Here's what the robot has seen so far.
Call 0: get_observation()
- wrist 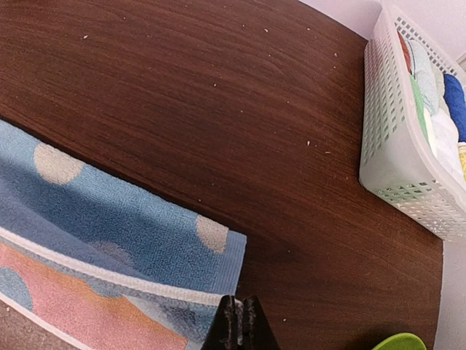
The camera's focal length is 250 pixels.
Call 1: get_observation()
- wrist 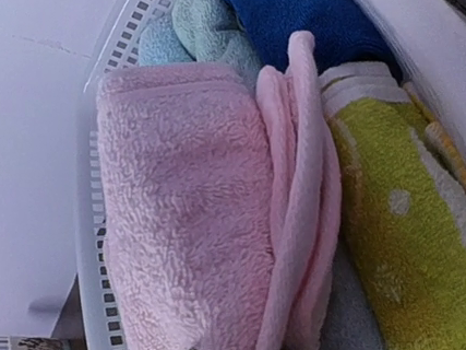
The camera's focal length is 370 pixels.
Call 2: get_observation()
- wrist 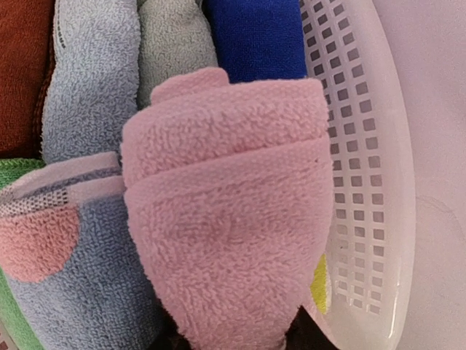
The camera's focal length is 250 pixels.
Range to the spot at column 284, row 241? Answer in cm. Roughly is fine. 6 cm
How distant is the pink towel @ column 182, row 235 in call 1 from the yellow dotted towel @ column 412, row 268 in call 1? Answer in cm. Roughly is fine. 7 cm
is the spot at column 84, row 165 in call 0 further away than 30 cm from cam No
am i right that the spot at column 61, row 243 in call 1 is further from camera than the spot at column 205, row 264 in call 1 Yes
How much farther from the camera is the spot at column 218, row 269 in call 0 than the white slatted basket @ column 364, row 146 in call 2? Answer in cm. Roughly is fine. 4 cm
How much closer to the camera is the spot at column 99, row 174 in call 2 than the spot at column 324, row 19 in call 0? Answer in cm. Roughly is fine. 29 cm
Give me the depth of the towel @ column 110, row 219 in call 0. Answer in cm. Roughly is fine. 15 cm
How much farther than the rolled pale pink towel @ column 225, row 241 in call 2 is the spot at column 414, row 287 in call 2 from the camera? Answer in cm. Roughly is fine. 7 cm
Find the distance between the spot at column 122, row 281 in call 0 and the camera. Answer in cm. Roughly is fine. 11 cm
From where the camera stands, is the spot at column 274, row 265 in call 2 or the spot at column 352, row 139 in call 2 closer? The spot at column 274, row 265 in call 2
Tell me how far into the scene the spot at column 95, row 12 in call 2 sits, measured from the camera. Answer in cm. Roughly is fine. 9 cm
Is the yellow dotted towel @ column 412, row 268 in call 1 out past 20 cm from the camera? No
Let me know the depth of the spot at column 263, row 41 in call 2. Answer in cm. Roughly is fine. 12 cm
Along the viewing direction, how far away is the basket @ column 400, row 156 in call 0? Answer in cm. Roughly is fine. 16 cm
